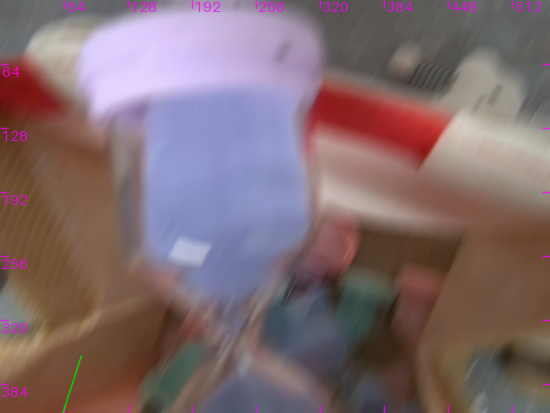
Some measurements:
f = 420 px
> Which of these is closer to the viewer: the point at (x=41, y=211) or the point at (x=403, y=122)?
The point at (x=403, y=122).
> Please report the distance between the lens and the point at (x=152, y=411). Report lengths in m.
~0.091 m.
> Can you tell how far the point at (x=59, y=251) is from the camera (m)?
~0.158 m.
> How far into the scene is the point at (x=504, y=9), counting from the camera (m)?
~0.362 m.
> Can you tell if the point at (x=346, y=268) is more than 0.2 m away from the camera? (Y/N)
Y.
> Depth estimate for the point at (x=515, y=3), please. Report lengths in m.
~0.363 m.
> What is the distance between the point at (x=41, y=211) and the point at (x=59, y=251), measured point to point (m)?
~0.015 m.
